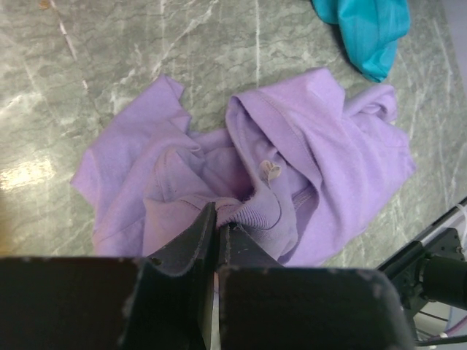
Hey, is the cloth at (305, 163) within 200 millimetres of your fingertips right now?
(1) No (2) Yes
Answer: 2
